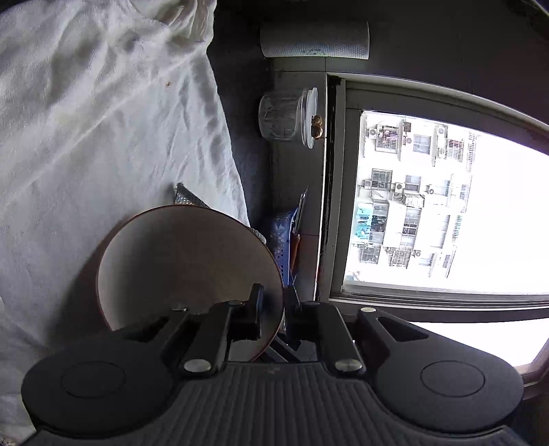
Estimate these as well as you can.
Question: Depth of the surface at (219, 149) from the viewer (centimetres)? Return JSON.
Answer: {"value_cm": 26.2}

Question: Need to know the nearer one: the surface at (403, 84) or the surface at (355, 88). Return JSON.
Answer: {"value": "surface at (403, 84)"}

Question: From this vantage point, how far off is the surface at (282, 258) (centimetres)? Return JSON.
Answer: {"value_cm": 46.0}

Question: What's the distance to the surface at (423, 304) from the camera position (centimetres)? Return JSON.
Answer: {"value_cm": 62.7}

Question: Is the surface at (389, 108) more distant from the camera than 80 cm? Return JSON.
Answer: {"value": false}

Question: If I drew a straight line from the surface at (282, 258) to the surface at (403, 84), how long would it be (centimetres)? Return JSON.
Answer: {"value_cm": 43.5}

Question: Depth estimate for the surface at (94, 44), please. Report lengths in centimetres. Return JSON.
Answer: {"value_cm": 8.2}

